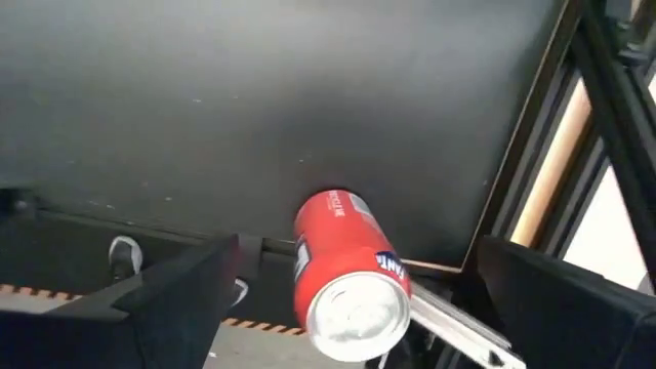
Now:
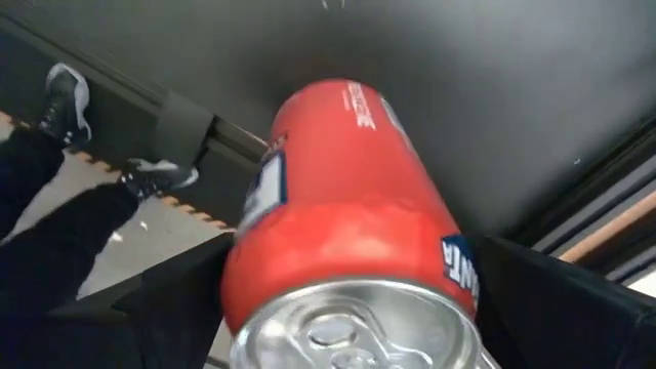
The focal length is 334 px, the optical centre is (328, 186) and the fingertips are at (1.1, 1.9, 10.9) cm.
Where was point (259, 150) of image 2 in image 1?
[293, 246]
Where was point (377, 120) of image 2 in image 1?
[346, 210]
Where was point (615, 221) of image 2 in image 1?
[530, 199]
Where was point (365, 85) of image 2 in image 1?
[340, 190]
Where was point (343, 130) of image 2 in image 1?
[329, 220]
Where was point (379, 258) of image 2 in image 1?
[353, 269]
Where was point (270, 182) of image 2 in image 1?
[303, 254]
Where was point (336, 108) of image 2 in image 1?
[325, 211]
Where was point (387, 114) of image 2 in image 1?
[353, 204]
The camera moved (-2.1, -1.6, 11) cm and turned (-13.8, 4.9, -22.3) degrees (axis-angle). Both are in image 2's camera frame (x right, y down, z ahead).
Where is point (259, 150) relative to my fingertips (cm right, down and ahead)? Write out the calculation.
In image 1: (293, 246)
Lens distortion: small
Without the rotation = (293, 246) rotated by (13.8, -4.9, 22.3) degrees = (260, 144)
Disparity in y = 144 - 150 = -6 px, too small to triangulate
Depth by eye ≈ 19.7 cm
Right of the camera = (x - centre x) · depth / focal length = (259 - 328) · 19.7 / 334 = -4.1 cm
Down from the camera = (y - centre y) · depth / focal length = (150 - 186) · 19.7 / 334 = -2.1 cm
Offset = (right, down, depth) - fingertips = (-4.1, -2.1, 19.7) - (1.1, 1.9, 10.9) = (-5.2, -4.0, 8.8) cm
If I closed now, would that point be between the fingertips? no
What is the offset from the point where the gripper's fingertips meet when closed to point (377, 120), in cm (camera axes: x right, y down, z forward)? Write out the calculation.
In image 1: (346, 210)
Lens distortion: small
Without the rotation = (346, 210) rotated by (13.8, -4.9, 22.3) degrees = (323, 131)
Disparity in x = 323 - 377 = -54 px
Pixels from centre = 323 - 328 = -5 px
Depth = (focal length · move right - pixels from centre · move ahead) / disparity = (334 · (-2.1) - (-5) · 11) / (-54) = (-701.4 - (-55)) / (-54) = -646.4 / (-54) = 12.0 cm
Right of the camera = (x - centre x) · depth / focal length = (377 - 328) · 12.0 / 334 = 1.8 cm
Down from the camera = (y - centre y) · depth / focal length = (120 - 186) · 12.0 / 334 = -2.4 cm
Offset = (right, down, depth) - fingertips = (1.8, -2.4, 12.0) - (1.1, 1.9, 10.9) = (0.7, -4.3, 1.1) cm
If I closed now, would that point be between the fingertips? no
